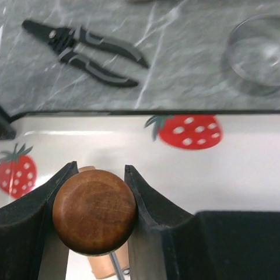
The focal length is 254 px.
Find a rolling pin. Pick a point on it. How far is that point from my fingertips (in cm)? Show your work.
Where the fingertips would meet: pixel (100, 170), depth ~ 14.9 cm
Rolling pin: pixel (94, 210), depth ~ 8.6 cm
Forward = object depth - fingertip depth = 8.6 - 14.9 = -6.3 cm
Right of the fingertips ~ 0.0 cm
Down from the fingertips ~ 0.6 cm
Straight-line distance = sqrt(forward**2 + right**2 + down**2) = sqrt((-6.3)**2 + 0.0**2 + 0.6**2) = 6.3 cm
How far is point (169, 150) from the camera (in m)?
0.274
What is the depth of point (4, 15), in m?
0.349
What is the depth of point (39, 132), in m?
0.297
